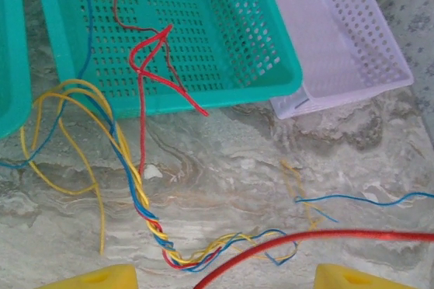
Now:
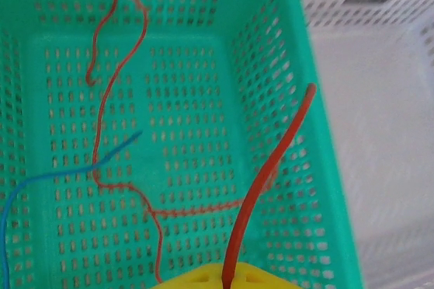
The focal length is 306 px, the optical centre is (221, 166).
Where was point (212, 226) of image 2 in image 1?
[195, 60]
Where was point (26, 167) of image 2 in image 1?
[66, 4]
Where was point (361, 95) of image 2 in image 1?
out of view
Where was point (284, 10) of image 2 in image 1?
out of view
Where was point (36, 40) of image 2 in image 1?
out of view
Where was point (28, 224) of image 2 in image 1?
[73, 37]
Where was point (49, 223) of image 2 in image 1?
[84, 44]
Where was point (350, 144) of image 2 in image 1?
hidden
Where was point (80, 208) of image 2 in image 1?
[104, 39]
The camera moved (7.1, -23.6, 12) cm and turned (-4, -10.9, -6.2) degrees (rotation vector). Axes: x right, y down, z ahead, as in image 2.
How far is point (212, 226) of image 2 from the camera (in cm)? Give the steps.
Match in image 1: (195, 60)
Lens distortion: small
Corrected for the turn = (195, 60) rotated by (4, 10.9, 6.2) degrees = (267, 36)
Disparity in y = 36 − 226 = -190 px
Pixels from centre = 36 − 166 = -130 px
Depth = (focal length × move down − pixels from centre × move ahead) / disparity = (306 × (-23.6) − (-130) × 12) / (-190) = (-7221.6 − (-1560)) / (-190) = -5661.6 / (-190) = 29.8 cm
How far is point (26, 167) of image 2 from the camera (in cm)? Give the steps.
Match in image 1: (66, 4)
Lens distortion: small
Corrected for the turn = (66, 4) rotated by (4, 10.9, 6.2) degrees = (147, -24)
Disparity in y = -24 − 167 = -191 px
Pixels from centre = -24 − 166 = -190 px
Depth = (focal length × move down − pixels from centre × move ahead) / disparity = (306 × (-23.6) − (-190) × 12) / (-191) = (-7221.6 − (-2280)) / (-191) = -4941.6 / (-191) = 25.9 cm
